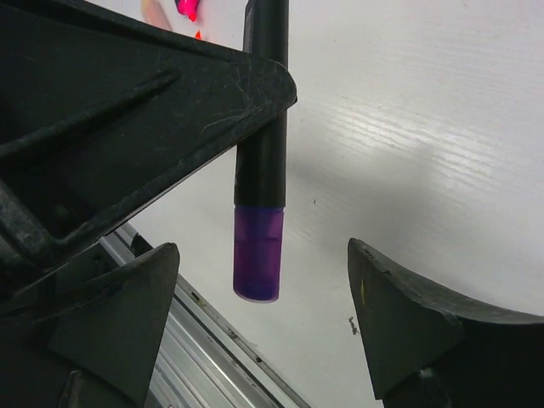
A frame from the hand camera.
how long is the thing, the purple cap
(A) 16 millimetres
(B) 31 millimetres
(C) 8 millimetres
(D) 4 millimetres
B

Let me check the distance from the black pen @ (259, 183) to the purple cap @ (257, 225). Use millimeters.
14 millimetres

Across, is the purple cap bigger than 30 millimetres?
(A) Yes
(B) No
B

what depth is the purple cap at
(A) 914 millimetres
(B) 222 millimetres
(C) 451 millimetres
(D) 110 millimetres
D

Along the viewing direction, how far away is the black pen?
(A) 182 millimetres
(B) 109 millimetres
B

